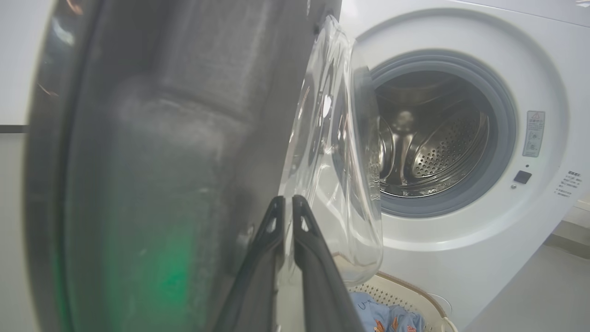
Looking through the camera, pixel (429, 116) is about 71.7 cm away.
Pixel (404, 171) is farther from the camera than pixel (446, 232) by 28.5 cm.
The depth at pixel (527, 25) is 32.5 cm.
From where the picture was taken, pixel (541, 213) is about 40.6 cm away.
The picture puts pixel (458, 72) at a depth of 39.0 cm.
